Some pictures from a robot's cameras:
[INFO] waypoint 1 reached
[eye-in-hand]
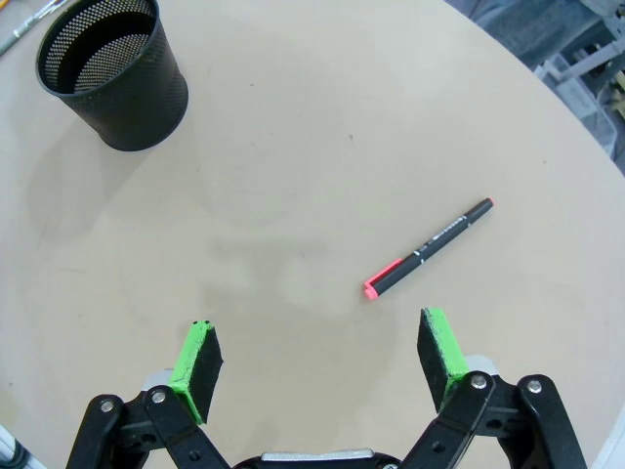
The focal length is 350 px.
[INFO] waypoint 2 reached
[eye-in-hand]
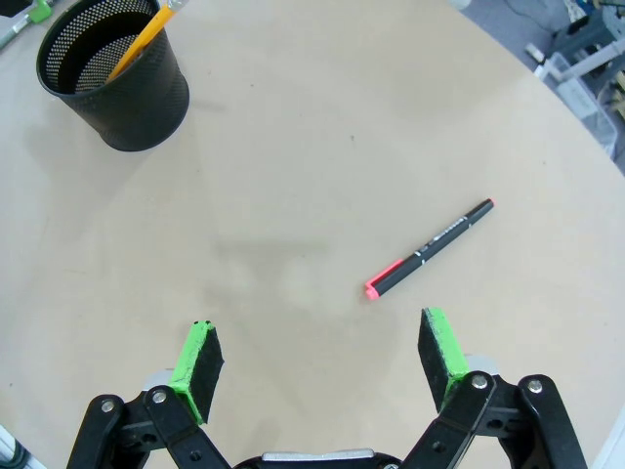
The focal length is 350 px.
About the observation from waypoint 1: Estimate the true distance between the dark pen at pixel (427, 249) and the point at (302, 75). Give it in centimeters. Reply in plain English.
approx 16.5 cm
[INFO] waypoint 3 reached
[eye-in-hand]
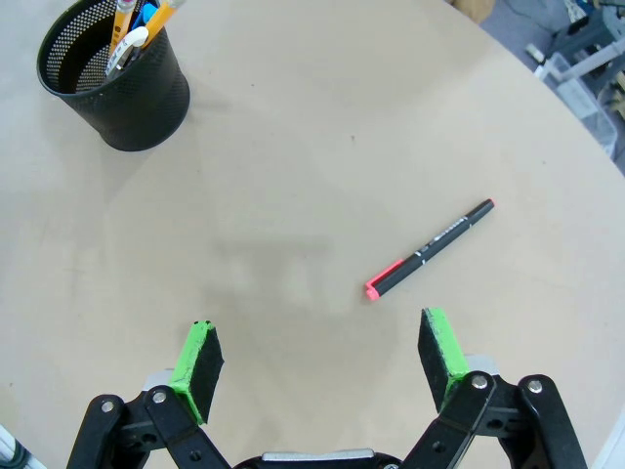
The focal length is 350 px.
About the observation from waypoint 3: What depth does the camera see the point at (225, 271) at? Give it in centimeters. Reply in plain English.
Approximately 23.9 cm.
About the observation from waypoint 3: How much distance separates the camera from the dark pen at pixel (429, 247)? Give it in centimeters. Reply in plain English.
That's 24.9 cm.
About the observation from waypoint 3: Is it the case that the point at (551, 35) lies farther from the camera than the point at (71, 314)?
yes
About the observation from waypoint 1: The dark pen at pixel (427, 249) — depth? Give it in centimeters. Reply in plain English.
I'd say 24.9 cm.
